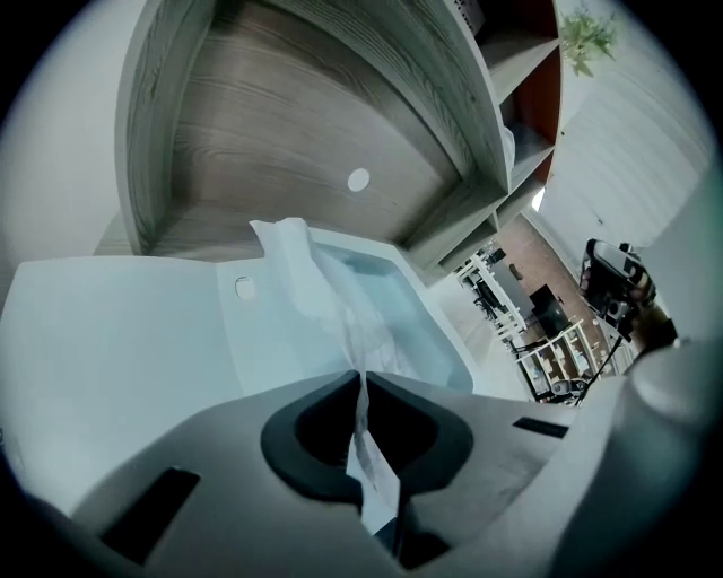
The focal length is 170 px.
The surface at (243, 234) or the surface at (290, 185): which one is nearer the camera? Answer: surface at (243, 234)
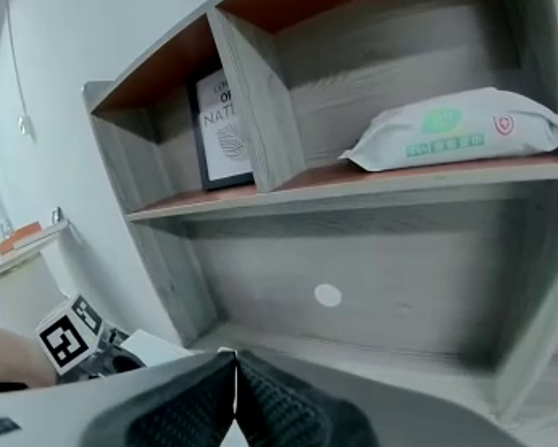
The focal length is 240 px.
The shelf @ (410, 273) or the surface at (283, 141): which one is nearer the camera? Answer: surface at (283, 141)
